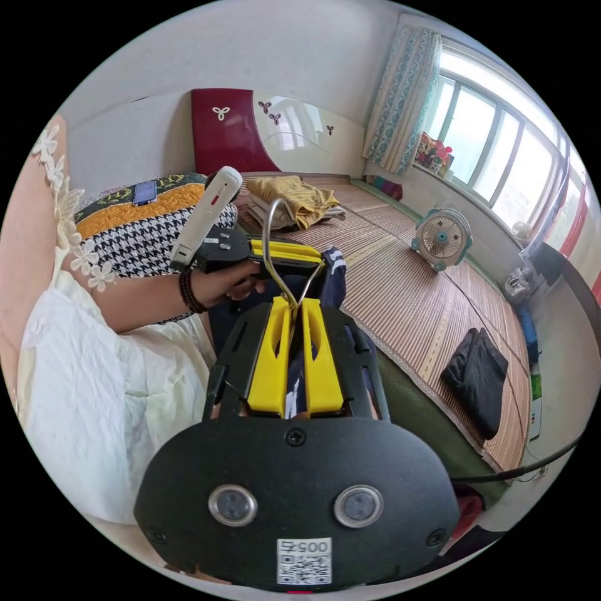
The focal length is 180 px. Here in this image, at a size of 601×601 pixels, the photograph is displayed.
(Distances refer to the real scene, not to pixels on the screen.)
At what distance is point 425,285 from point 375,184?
1661 mm

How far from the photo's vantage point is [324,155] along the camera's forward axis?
1184 mm

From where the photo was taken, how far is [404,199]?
5.194 feet

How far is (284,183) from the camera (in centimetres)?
66.8

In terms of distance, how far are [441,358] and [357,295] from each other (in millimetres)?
370

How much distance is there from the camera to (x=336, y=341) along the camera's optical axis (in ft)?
0.27

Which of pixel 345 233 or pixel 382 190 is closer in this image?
pixel 345 233

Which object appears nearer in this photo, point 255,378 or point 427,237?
point 255,378

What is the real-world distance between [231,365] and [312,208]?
715mm

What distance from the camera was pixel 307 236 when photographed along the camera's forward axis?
2.318 ft

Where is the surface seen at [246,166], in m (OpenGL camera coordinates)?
(-0.335, 0.821, -0.827)

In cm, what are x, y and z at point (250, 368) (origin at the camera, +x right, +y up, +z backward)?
(-2.2, -2.8, -7.0)

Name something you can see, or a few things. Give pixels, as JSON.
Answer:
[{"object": "navy cloth", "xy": [335, 275]}, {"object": "hook", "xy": [268, 224]}]

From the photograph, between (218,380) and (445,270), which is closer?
(218,380)

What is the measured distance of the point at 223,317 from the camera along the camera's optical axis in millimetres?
342

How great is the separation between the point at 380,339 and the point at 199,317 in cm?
47.5

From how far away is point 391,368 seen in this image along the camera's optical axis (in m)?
0.43

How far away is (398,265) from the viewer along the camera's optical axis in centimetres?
72.3
